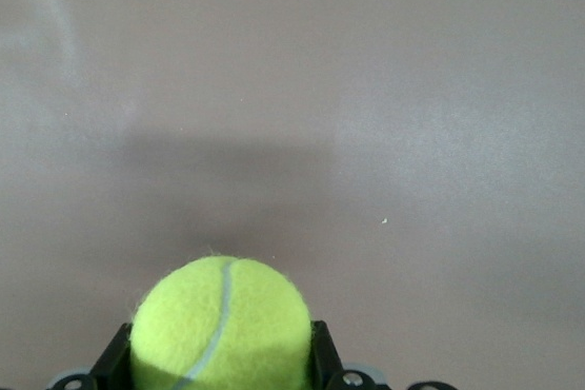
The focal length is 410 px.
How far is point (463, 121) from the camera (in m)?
0.344
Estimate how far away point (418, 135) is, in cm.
35.3
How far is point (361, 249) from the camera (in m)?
0.372
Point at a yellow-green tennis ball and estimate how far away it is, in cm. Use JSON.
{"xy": [221, 331], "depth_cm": 12.7}
